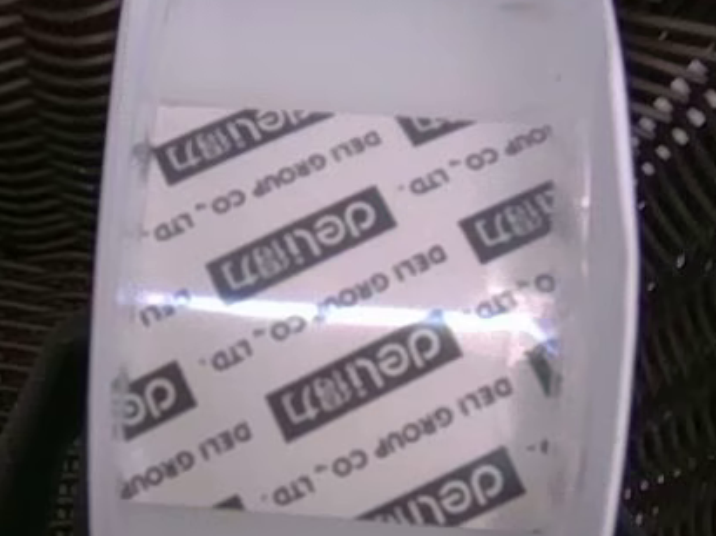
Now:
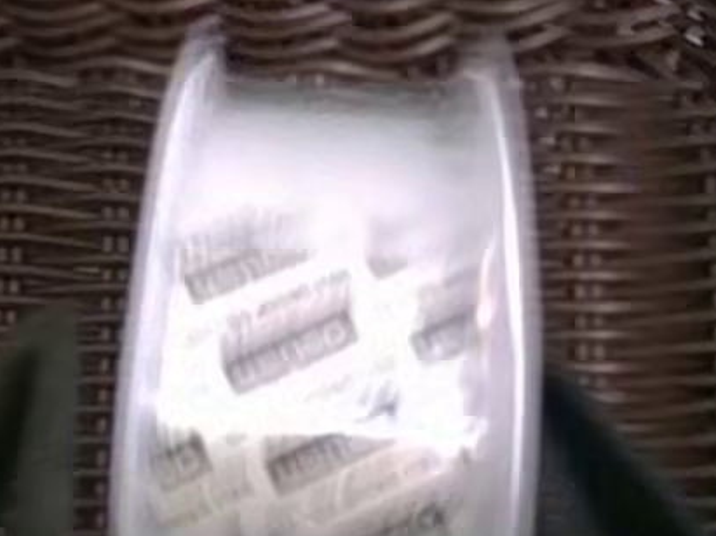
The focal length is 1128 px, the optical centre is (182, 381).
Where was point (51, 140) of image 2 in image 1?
[24, 314]
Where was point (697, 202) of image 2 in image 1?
hidden
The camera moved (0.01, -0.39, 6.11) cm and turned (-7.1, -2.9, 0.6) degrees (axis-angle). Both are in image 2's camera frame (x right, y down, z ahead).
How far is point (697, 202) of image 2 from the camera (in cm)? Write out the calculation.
Same point in image 1: hidden, so can't triangulate
Depth by eye ≈ 21.3 cm
